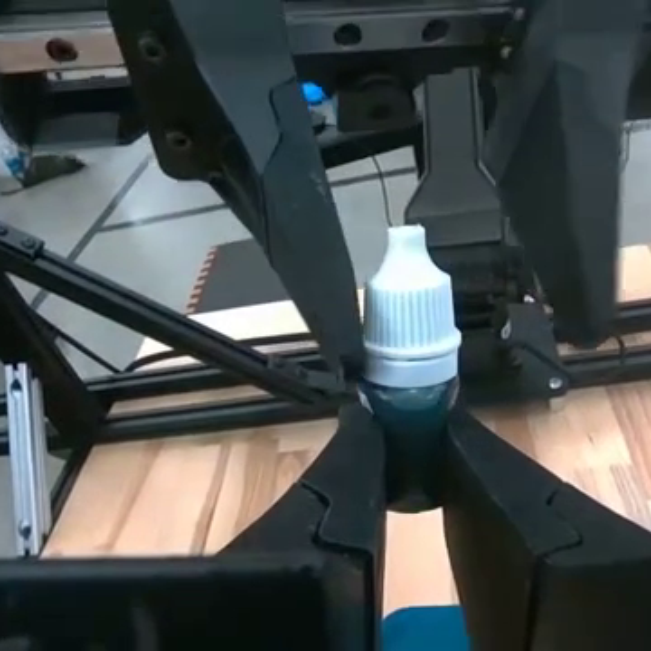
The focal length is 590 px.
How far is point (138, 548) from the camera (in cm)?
44.4
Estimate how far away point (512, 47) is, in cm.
13.2
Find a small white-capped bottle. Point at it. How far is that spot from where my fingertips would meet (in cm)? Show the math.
Where the fingertips would meet: pixel (409, 429), depth ≈ 10.9 cm
Small white-capped bottle: pixel (409, 389), depth ≈ 9.4 cm
Forward = object depth − fingertip depth = 9.4 − 10.9 = -1.5 cm
Right of the fingertips ≈ -0.1 cm
Down from the fingertips ≈ -0.9 cm
Total distance = √(forward² + right² + down²) = √((-1.5)² + (-0.1)² + (-0.9)²) = 1.8 cm
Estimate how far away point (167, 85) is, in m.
0.116
